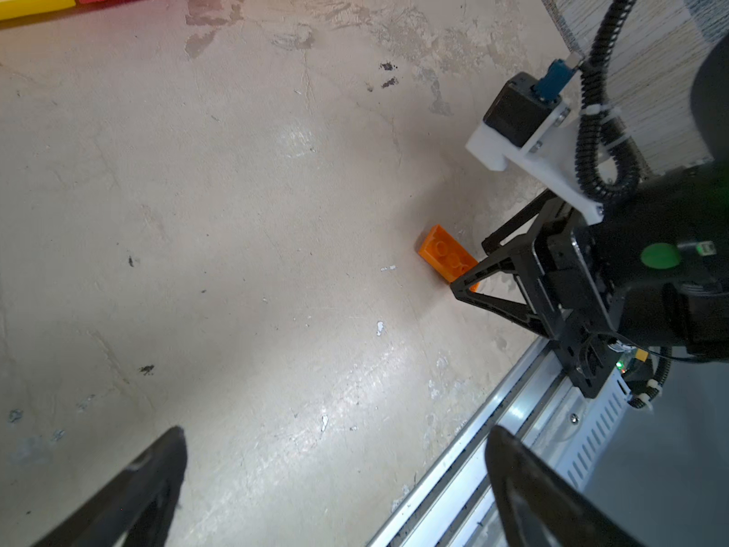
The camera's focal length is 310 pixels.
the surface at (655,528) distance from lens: 364 millimetres.
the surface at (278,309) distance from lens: 225 millimetres.
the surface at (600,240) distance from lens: 199 millimetres.
